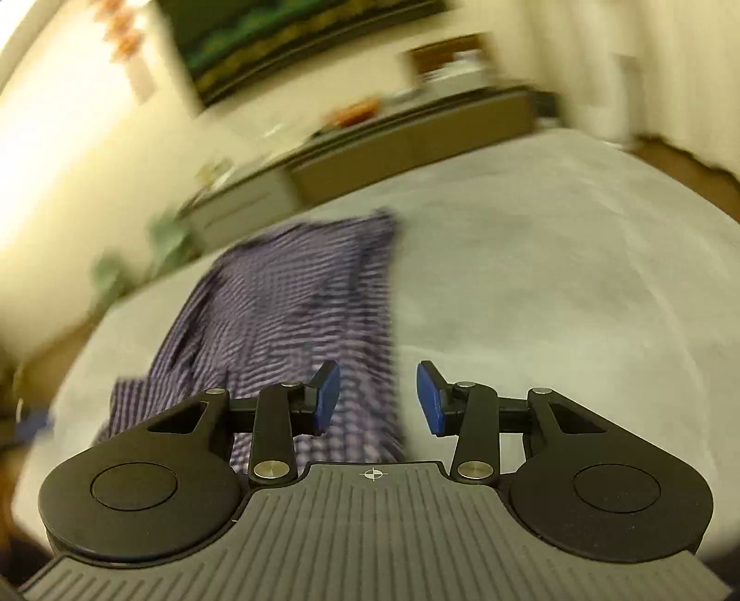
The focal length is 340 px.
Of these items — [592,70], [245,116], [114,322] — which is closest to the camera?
[114,322]

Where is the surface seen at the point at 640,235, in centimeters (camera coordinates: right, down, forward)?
(32.7, -8.3, 33.3)

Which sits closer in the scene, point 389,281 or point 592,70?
point 389,281

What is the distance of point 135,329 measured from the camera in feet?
2.228

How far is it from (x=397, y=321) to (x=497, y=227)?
0.198 metres

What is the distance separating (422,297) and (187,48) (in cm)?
172.7

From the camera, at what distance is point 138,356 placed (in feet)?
1.876

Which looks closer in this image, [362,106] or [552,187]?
[552,187]

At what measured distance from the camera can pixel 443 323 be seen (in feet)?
1.156

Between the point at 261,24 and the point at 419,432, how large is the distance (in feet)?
5.625

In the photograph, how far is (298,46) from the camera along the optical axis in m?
1.222

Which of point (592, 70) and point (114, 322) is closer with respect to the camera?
point (114, 322)

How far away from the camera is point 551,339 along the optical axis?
28.7 centimetres

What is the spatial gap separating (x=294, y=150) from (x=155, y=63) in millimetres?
979

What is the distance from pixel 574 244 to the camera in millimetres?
366

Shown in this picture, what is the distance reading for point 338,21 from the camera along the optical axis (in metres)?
1.158

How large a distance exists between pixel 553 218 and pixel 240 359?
45.6cm

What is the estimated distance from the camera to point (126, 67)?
1.136 m

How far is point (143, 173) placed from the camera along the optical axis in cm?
154.3

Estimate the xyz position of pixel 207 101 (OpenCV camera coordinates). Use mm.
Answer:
(-833, -983, 1333)

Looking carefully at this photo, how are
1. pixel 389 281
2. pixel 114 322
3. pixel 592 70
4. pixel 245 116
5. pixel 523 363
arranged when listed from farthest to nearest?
pixel 245 116, pixel 592 70, pixel 114 322, pixel 389 281, pixel 523 363

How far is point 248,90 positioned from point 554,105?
4.921ft

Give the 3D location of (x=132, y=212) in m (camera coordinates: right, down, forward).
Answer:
(-1.509, -0.550, 1.676)
